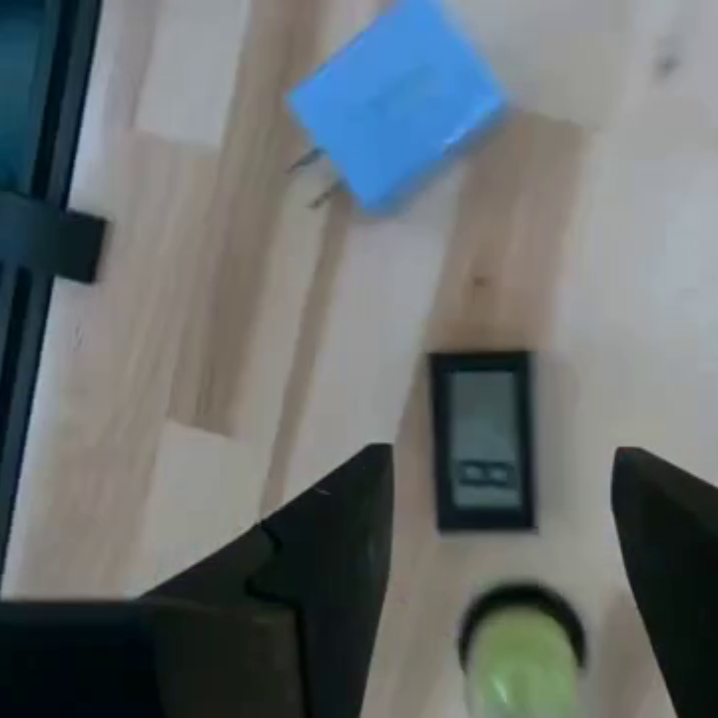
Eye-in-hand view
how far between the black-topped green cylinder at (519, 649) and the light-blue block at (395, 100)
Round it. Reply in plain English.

Estimated: 18 cm.

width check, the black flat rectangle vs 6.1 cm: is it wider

No

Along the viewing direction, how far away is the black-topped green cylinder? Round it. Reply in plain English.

About 21 cm.

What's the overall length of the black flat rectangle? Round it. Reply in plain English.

It's about 6 cm long.

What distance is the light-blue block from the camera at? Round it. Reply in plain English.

Looks like 19 cm.

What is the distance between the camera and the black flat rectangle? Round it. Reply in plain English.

I'd estimate 22 cm.

